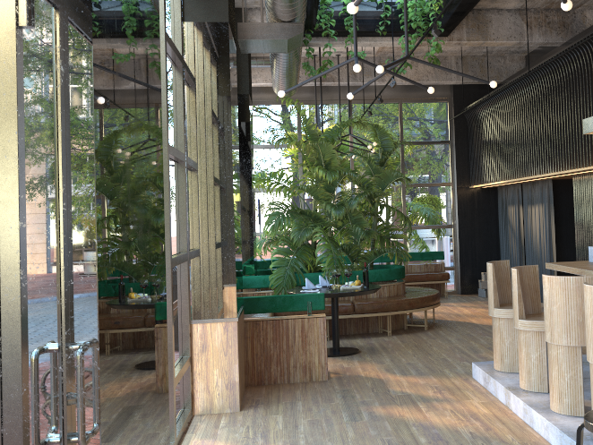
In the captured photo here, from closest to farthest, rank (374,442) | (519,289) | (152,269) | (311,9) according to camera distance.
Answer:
1. (152,269)
2. (374,442)
3. (519,289)
4. (311,9)

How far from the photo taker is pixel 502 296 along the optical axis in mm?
7282

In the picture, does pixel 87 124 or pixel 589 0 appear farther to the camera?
pixel 589 0

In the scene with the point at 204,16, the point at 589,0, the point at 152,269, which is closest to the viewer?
the point at 152,269

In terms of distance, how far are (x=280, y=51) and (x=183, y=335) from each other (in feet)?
10.6

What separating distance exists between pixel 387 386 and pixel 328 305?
2.91 m

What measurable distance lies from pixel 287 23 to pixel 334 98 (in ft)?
23.8

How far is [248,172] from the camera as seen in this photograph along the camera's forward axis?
10.8 meters

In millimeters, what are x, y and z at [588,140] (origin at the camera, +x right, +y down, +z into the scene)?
(3416, -961, 8938)

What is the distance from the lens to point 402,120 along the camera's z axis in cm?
1505

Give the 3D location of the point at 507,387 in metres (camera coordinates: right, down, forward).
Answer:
(1.72, 1.35, 6.39)

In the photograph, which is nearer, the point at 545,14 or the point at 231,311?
the point at 231,311

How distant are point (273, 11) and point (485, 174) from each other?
7.31 meters

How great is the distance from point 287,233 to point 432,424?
5.58 metres

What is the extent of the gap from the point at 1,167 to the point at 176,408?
4.71m

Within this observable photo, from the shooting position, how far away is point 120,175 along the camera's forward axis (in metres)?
2.15

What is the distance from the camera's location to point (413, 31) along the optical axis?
1053 cm

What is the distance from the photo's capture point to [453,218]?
15.1 m

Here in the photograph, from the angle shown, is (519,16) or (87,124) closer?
(87,124)

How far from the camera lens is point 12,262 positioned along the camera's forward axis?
1872 mm

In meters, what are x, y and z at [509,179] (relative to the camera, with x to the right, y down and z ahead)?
(3.35, -0.67, 12.27)

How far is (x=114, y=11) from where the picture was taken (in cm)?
212

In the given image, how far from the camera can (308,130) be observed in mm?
11663
